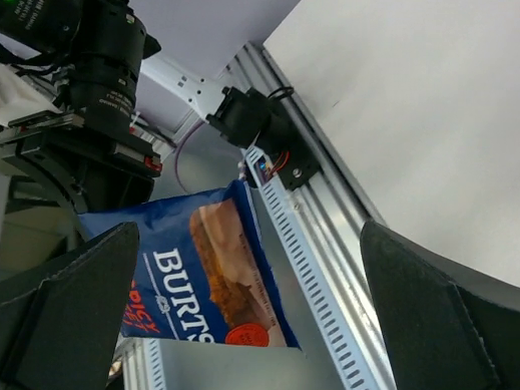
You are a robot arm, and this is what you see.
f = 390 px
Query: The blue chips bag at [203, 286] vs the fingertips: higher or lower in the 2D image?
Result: lower
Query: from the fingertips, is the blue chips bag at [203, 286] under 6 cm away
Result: nope
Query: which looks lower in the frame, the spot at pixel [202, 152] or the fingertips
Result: the fingertips
